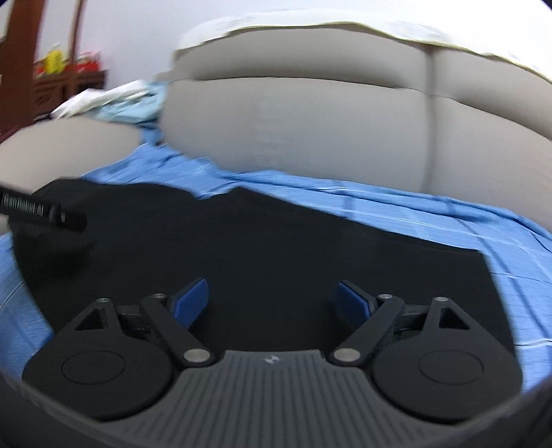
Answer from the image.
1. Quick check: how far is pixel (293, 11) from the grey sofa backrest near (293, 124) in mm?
324 mm
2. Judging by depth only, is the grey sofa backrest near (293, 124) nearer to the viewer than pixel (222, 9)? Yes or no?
yes
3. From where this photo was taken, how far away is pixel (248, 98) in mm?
505 mm
